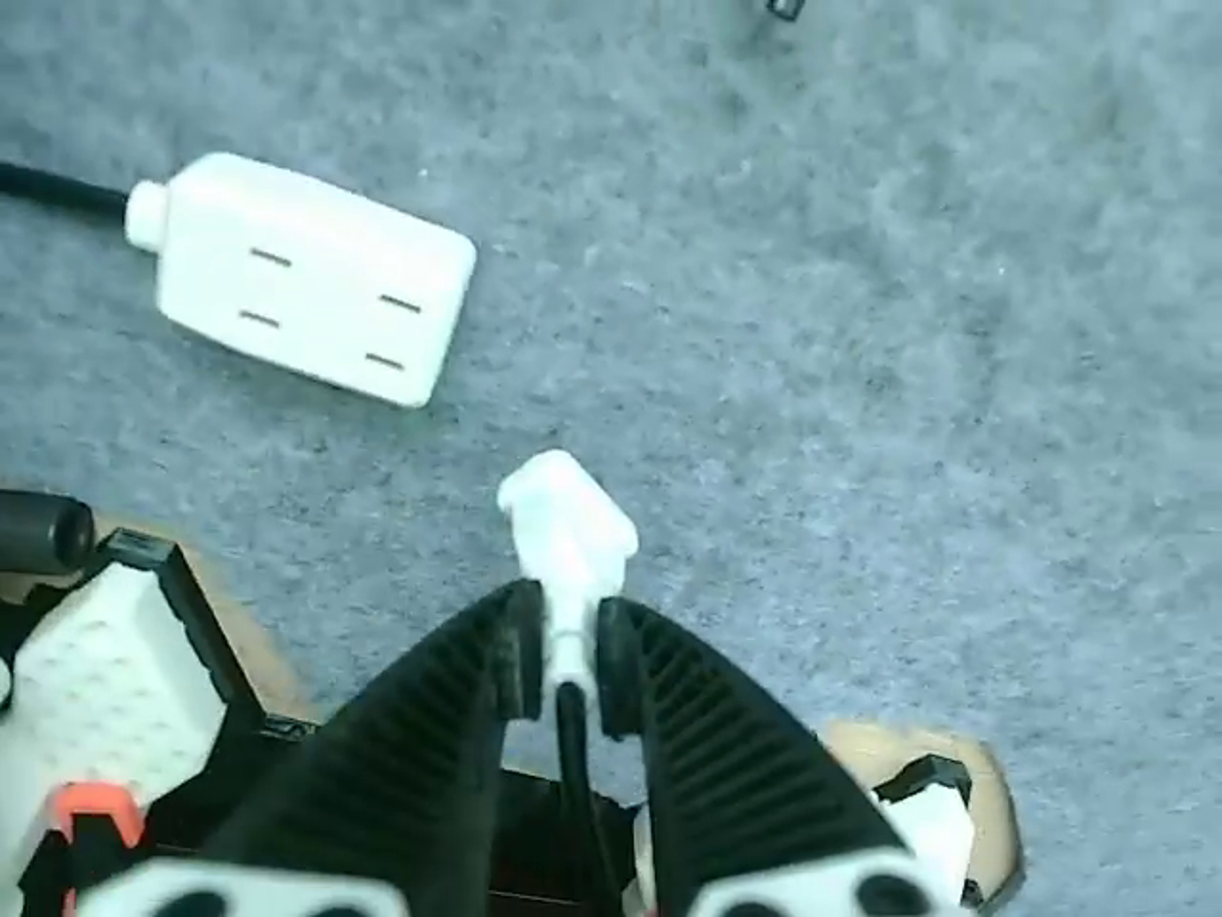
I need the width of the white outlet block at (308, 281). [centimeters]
About 3.2 cm across.
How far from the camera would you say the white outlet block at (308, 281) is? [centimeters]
It's 14.2 cm away.
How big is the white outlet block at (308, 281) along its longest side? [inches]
It's 2.2 in long.
